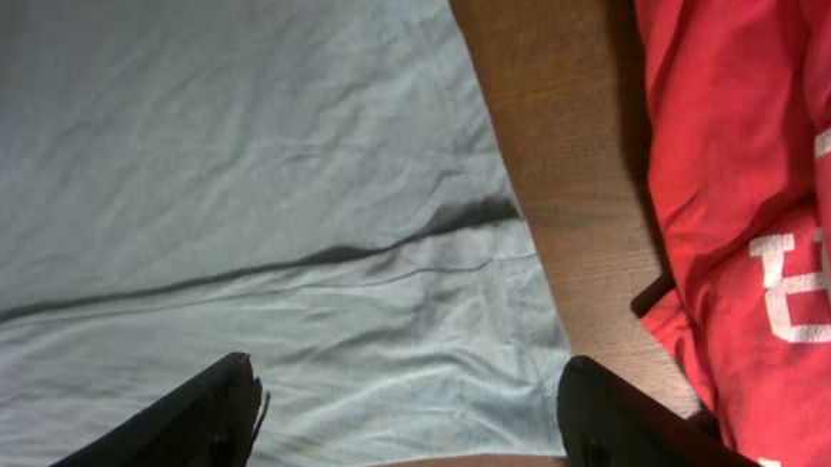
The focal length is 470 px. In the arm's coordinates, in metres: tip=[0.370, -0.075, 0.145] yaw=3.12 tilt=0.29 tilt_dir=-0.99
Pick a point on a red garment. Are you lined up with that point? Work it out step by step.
Red garment: at (751, 17)
Going straight down, the gripper lands at: (457, 219)
Offset right in the picture ≈ 0.115 m
Offset up in the picture ≈ 0.092 m
Picture right, in the arm's axes = (cos(yaw), sin(yaw)) = (cos(3.12), sin(3.12)) = (-1.000, 0.022)
Picture up, in the arm's axes = (-sin(yaw), cos(yaw)) = (-0.022, -1.000)
Move = offset right × picture right + offset up × picture up = 0.115 × (-1.000, 0.022) + 0.092 × (-0.022, -1.000) = (-0.117, -0.089) m
Goal = tip + move = (0.370, -0.075) + (-0.117, -0.089) = (0.253, -0.164) m
Length of the move = √((-0.117)² + (-0.089)²) = 0.147 m
Lined up (within 0.02 m)? 0.147 ≥ 0.02, so no
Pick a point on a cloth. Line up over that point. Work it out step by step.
Cloth: at (234, 193)
Going straight down, the gripper lands at: (457, 219)
Offset right in the picture ≈ -0.127 m
Offset up in the picture ≈ 0.010 m
Picture right, in the arm's axes = (cos(yaw), sin(yaw)) = (cos(3.12), sin(3.12)) = (-1.000, 0.022)
Picture up, in the arm's axes = (-sin(yaw), cos(yaw)) = (-0.022, -1.000)
Move = offset right × picture right + offset up × picture up = -0.127 × (-1.000, 0.022) + 0.010 × (-0.022, -1.000) = (0.127, -0.013) m
Goal = tip + move = (0.370, -0.075) + (0.127, -0.013) = (0.497, -0.088) m
Length of the move = √(0.127² + (-0.013)²) = 0.128 m
Already lined up (within 0.02 m)? 0.128 ≥ 0.02, so no
